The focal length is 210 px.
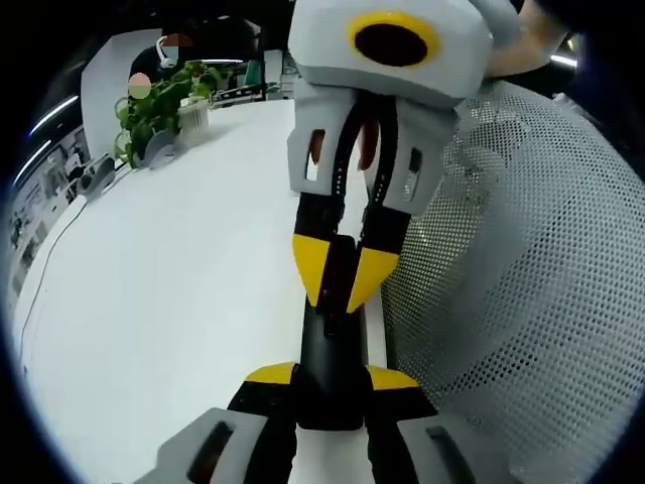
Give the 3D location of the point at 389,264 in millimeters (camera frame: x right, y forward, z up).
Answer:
(30, 115, -3)

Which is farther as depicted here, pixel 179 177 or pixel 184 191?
pixel 179 177

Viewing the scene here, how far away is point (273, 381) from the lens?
0.077 meters

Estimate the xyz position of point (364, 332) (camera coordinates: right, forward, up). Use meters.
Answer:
(0.021, 0.143, -0.051)

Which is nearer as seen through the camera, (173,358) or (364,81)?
(364,81)

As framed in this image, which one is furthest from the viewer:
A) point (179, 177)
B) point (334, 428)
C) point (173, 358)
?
point (179, 177)

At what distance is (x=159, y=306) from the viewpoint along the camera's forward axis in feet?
0.452

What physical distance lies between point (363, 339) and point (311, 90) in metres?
0.151

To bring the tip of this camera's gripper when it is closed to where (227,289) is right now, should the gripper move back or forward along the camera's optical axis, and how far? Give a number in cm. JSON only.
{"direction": "forward", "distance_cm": 3.3}

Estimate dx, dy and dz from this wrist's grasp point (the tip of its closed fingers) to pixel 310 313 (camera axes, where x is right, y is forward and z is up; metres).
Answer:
(-0.013, 0.013, 0.015)

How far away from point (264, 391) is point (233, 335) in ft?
0.259

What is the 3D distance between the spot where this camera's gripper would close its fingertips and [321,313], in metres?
0.020

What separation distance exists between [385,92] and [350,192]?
189mm

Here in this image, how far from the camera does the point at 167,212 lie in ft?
0.737

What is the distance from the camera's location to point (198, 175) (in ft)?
0.964

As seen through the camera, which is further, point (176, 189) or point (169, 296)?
point (176, 189)

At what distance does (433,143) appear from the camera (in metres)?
0.088

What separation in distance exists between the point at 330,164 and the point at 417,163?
0.149 ft

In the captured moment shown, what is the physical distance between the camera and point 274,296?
0.158 m

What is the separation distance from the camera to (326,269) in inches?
4.72

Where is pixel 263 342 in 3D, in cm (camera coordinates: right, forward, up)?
(-4.8, 13.3, -5.7)

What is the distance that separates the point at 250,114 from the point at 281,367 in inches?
36.78

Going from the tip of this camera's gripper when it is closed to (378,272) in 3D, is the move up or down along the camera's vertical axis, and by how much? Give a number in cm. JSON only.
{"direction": "up", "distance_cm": 4.3}

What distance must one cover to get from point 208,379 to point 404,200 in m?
0.165

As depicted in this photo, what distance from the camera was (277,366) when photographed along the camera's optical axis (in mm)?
96

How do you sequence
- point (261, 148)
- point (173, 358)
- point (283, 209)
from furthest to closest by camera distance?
point (261, 148)
point (283, 209)
point (173, 358)

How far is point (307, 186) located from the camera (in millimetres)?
105
